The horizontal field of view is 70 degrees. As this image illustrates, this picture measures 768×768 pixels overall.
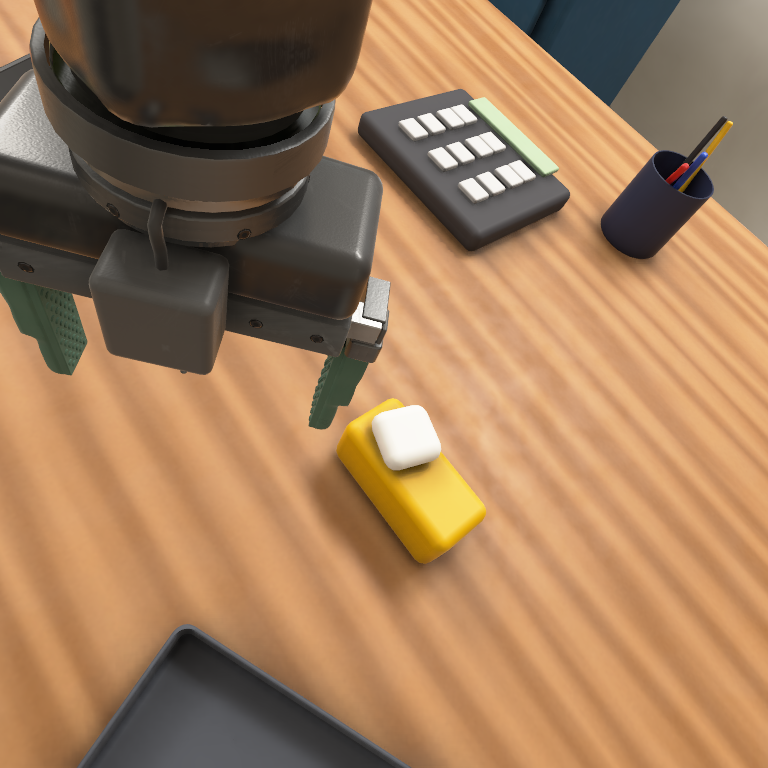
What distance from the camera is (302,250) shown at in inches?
6.02

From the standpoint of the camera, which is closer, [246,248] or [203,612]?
[246,248]

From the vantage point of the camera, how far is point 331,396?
241 mm

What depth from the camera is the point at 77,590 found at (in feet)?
1.273

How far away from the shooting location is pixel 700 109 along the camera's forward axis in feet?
7.178

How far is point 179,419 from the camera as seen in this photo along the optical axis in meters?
0.470

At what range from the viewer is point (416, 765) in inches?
15.40

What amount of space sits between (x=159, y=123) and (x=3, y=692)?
0.401 meters

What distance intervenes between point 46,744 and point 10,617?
85mm

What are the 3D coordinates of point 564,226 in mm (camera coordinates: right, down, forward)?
(252, -220, 757)

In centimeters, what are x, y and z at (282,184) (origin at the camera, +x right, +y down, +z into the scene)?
(-2.5, -4.9, 13.3)

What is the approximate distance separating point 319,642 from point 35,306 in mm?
318

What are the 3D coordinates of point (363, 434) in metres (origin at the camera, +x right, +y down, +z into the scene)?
(-0.017, 0.041, 0.444)

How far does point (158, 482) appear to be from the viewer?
440 mm

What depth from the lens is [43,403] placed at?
0.446m

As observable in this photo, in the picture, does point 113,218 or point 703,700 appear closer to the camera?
point 113,218

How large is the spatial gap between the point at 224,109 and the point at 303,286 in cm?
5.8

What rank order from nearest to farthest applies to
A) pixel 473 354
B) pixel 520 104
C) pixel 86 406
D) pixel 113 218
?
pixel 113 218, pixel 86 406, pixel 473 354, pixel 520 104

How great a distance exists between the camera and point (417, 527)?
1.399ft

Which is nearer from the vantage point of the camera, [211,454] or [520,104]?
[211,454]

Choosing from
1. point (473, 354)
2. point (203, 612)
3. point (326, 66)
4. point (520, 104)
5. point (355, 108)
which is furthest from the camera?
point (520, 104)

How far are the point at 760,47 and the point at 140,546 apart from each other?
2569mm

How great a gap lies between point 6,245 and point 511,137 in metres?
0.725
